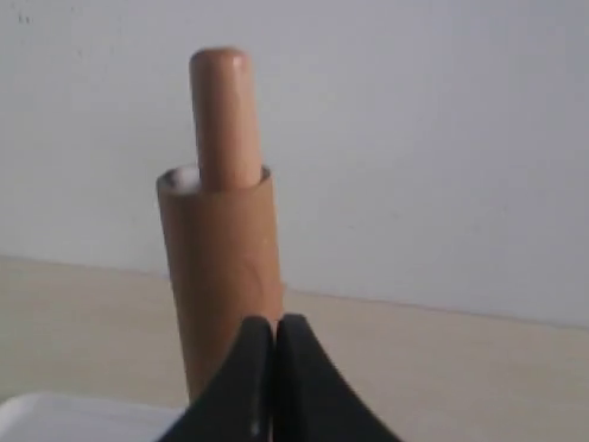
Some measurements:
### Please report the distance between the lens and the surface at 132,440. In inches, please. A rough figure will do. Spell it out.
eighteen inches

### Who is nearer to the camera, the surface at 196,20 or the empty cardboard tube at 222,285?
the empty cardboard tube at 222,285

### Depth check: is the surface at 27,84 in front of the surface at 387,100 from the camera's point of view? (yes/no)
no

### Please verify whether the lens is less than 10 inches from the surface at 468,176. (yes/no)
no

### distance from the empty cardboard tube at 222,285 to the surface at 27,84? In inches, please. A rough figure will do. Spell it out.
twenty-three inches

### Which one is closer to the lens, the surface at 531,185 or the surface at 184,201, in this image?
the surface at 184,201

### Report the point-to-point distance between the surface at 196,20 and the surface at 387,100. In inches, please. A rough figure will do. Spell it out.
eight inches

